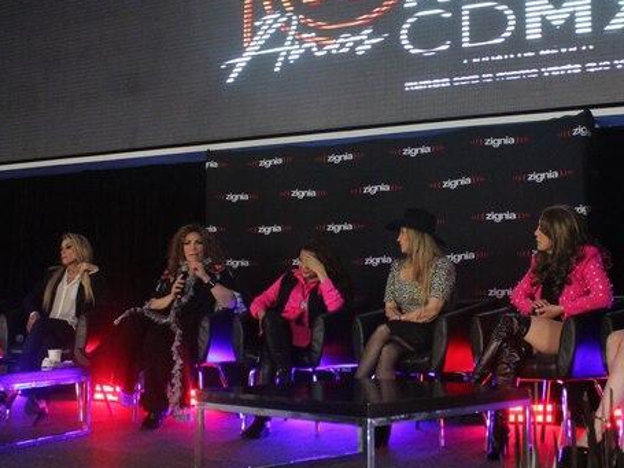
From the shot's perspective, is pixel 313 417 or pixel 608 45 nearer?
pixel 313 417

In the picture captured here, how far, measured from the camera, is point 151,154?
6.81 m

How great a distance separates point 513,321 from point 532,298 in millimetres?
534

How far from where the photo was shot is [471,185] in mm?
5380

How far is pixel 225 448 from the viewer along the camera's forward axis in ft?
14.6

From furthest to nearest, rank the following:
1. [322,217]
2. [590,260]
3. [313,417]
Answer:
1. [322,217]
2. [590,260]
3. [313,417]

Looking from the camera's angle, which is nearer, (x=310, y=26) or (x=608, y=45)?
(x=608, y=45)

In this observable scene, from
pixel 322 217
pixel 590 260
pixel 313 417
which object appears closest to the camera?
pixel 313 417

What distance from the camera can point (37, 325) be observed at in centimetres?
573

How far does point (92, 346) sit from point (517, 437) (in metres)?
4.82

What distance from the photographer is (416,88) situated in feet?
18.6

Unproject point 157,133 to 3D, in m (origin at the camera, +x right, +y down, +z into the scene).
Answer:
(-1.06, -0.69, 6.70)

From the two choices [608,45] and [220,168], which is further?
[220,168]

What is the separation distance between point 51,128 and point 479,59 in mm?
3364

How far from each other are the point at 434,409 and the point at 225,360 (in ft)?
7.99

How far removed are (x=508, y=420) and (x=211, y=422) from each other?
7.19 ft

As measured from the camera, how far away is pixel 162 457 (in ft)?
13.8

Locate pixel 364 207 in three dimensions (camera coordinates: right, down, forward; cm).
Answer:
(32, -16, 579)

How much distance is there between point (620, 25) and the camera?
5.04 m

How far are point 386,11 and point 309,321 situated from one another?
6.56 ft

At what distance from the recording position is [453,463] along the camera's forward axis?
3.88 metres

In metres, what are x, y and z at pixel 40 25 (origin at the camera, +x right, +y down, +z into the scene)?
(-2.02, -1.56, 7.38)

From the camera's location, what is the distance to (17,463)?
4140 mm
